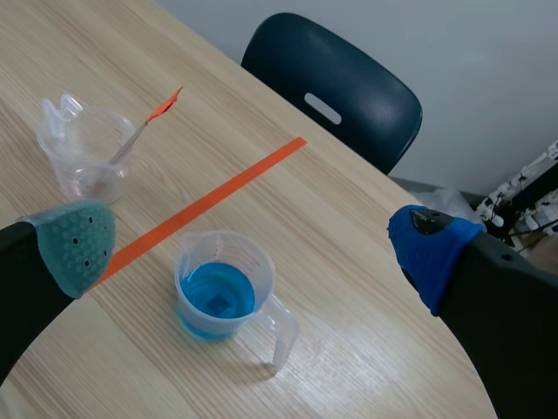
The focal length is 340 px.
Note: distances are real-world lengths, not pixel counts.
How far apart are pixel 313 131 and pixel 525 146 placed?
5.254 feet

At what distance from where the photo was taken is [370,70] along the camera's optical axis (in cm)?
72.5

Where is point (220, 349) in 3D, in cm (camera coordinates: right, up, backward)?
(-6.9, -15.1, -36.2)

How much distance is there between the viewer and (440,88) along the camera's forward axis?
140.6 centimetres

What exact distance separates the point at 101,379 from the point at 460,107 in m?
1.637

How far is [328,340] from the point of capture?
1.334 feet

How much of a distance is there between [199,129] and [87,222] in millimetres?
481

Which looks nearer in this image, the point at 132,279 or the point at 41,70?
the point at 132,279

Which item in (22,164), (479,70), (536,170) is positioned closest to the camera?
(22,164)

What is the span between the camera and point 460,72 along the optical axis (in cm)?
133.2

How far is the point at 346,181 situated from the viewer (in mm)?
587

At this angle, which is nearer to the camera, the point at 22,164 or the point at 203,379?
the point at 203,379

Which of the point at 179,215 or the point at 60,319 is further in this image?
the point at 179,215

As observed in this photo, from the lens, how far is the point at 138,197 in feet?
1.447

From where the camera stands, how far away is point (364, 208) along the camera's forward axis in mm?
561

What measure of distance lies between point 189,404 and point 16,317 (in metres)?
0.298

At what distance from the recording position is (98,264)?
0.328 feet

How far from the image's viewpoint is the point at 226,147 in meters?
0.546

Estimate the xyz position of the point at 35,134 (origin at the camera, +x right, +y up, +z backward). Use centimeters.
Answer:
(-33.2, 9.7, -44.8)

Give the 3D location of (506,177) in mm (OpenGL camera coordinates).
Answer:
(1275, 172, -1935)

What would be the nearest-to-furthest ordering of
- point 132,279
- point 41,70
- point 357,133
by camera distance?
point 132,279 → point 41,70 → point 357,133

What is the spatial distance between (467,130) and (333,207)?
54.90 inches

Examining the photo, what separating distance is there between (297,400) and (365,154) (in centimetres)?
53.7
